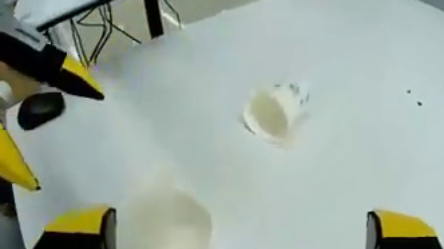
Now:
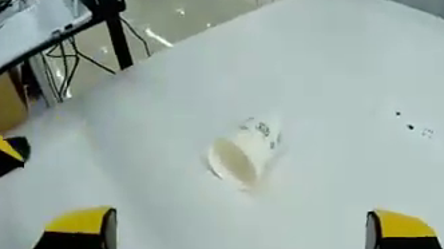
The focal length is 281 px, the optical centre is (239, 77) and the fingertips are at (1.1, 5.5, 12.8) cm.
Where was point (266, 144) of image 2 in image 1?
[297, 102]
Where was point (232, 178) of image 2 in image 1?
[263, 133]
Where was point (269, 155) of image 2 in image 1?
[299, 112]
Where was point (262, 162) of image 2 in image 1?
[293, 118]
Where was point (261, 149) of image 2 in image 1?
[292, 105]
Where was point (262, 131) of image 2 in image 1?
[293, 90]
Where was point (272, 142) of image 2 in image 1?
[301, 100]
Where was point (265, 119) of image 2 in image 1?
[295, 81]
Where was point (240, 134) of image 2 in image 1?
[274, 91]
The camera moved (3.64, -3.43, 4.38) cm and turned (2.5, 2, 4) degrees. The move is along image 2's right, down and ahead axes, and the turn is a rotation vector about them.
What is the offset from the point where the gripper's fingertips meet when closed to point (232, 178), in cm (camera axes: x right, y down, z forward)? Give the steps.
In image 1: (263, 133)
Lens distortion: too large to triangulate
Depth by eye: about 33.1 cm
Right of the camera: about -0.9 cm
Down from the camera: about 12.5 cm
Offset = (right, down, depth) - fingertips = (-0.9, 12.5, 33.1) - (1.1, 5.5, 12.8) = (-2.0, 7.0, 20.3) cm
Between the fingers? no
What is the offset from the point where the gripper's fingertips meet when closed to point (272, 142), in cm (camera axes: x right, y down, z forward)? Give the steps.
In image 1: (301, 100)
Lens distortion: small
With the camera's turn undone = (301, 100) rotated by (-2.5, -2, -4) degrees = (293, 108)
Shift in y = 108 - 142 = -34 px
Pixels from centre = 108 - 77 = 31 px
Depth = (focal length * move down - pixels from centre * move ahead) / shift = (281 * (-3.43) - 31 * 4.38) / (-34) = (-963.83 - 135.78) / (-34) = -1099.61 / (-34) = 32.3 cm
Right of the camera: about 3.9 cm
Down from the camera: about 7.7 cm
Offset = (right, down, depth) - fingertips = (3.9, 7.7, 32.3) - (1.1, 5.5, 12.8) = (2.8, 2.2, 19.5) cm
Between the fingers? no
